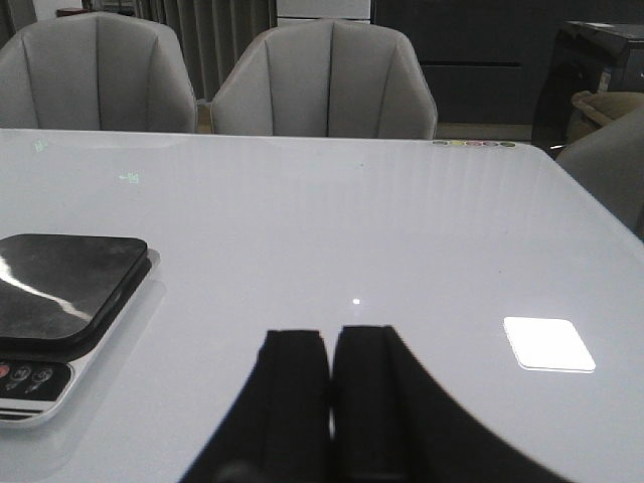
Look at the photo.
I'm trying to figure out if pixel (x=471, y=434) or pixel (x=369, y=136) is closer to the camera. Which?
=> pixel (x=471, y=434)
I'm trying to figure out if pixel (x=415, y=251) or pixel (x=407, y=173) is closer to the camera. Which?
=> pixel (x=415, y=251)
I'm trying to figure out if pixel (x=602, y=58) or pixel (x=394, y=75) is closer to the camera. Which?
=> pixel (x=394, y=75)
